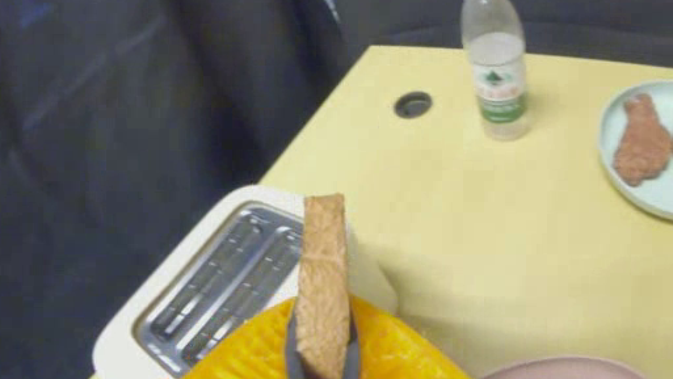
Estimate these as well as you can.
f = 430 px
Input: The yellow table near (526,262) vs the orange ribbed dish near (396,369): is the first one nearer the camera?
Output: no
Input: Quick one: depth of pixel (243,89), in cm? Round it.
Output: 72
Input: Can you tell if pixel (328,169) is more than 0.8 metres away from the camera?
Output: no
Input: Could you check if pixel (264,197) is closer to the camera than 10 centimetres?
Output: no
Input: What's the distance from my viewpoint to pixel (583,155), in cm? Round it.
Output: 43
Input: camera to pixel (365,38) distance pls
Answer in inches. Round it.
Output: 30
